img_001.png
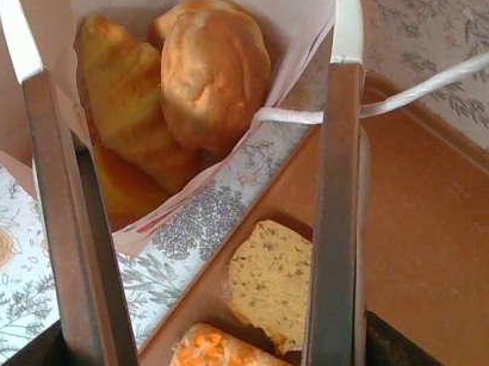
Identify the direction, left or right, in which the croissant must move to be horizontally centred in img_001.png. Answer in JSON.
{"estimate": "right"}
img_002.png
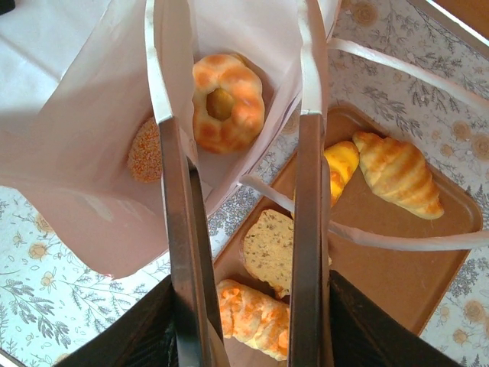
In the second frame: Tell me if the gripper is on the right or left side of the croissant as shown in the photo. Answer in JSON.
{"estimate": "left"}
